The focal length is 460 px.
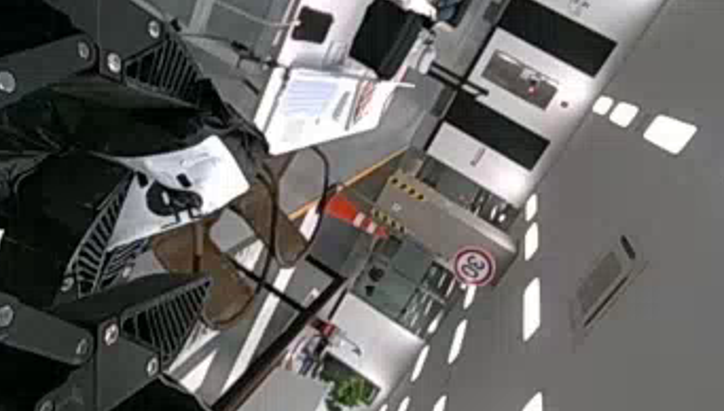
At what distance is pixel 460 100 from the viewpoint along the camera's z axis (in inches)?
356.03

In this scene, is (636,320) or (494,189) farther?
(494,189)

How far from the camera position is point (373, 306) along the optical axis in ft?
35.617

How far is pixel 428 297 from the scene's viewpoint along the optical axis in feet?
34.033

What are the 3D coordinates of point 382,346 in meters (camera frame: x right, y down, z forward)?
(0.459, 3.228, 10.531)

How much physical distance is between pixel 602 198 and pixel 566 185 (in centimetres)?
195.9

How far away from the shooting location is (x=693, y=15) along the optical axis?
18.836 feet

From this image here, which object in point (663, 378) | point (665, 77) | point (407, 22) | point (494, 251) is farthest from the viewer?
point (494, 251)

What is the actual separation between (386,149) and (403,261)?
402.7 centimetres

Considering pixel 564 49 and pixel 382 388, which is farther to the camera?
pixel 382 388

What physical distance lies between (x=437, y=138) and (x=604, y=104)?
3.100 m

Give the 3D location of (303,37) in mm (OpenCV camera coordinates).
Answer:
(-138, -400, 1081)

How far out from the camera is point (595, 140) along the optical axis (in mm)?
6850

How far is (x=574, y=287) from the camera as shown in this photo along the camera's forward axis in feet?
14.631

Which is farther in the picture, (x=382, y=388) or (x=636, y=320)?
(x=382, y=388)

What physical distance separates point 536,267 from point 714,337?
370.5cm

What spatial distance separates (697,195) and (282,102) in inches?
133.05

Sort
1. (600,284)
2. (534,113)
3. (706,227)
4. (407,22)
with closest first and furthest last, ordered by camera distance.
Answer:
(407,22) < (706,227) < (600,284) < (534,113)

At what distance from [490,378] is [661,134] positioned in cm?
320.6

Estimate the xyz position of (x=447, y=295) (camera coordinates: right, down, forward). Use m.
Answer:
(1.905, 2.004, 10.213)

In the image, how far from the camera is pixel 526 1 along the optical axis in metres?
8.234

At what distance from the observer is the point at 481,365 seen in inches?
230.04

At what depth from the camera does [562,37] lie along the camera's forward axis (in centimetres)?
821.6
